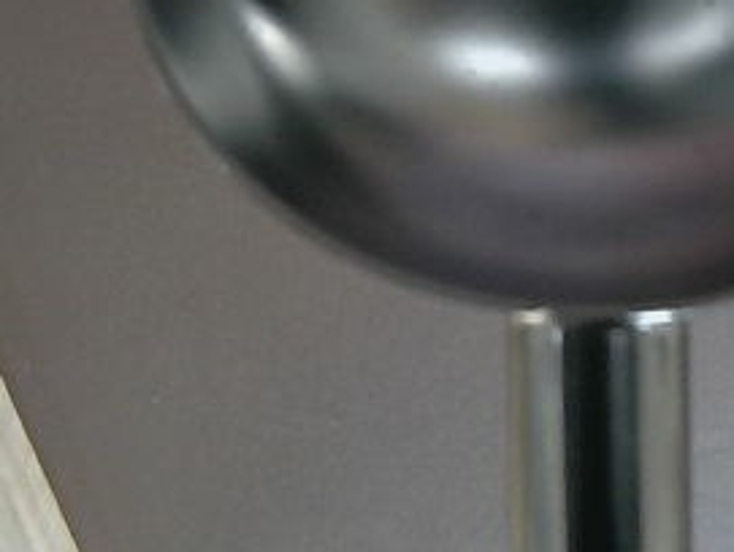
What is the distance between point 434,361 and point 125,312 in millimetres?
82

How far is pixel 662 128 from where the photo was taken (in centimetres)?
11.3

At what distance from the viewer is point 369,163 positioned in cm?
11.9

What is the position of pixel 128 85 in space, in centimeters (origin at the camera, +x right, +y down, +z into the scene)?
(-5.4, -4.4, 28.8)

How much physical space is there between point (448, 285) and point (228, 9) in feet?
0.115

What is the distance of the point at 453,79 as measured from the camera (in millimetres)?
115

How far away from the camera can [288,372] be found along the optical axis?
34.3 cm

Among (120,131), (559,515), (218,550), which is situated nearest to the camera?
(559,515)

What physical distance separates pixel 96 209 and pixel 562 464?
0.733 ft

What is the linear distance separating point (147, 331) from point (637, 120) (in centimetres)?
23.8

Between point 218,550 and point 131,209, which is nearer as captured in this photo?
point 131,209

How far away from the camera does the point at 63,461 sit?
1.195ft

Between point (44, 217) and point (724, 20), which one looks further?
point (44, 217)

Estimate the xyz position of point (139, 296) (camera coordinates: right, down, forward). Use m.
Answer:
(-0.058, 0.005, 0.327)

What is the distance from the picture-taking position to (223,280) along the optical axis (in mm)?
323

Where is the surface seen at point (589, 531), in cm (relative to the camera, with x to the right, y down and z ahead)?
(1.8, 2.1, 10.4)

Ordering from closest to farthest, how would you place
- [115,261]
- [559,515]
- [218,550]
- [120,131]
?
[559,515]
[120,131]
[115,261]
[218,550]

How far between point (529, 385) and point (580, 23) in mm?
33

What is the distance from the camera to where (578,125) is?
113mm

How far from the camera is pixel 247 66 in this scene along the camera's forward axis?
4.84 inches

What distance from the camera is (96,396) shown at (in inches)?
13.76

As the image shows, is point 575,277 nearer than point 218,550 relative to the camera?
Yes
